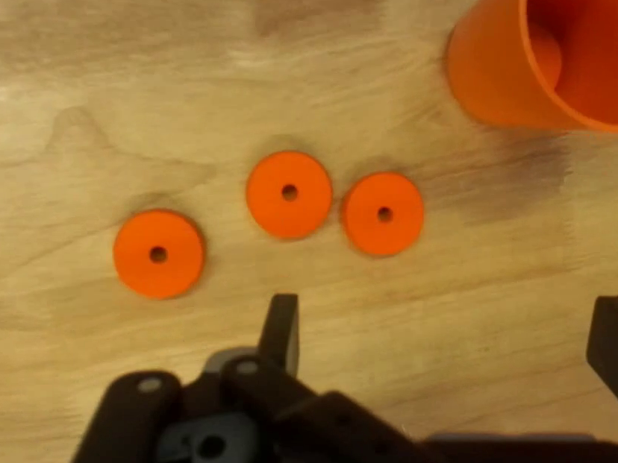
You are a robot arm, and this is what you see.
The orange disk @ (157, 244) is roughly 0.04 meters across.
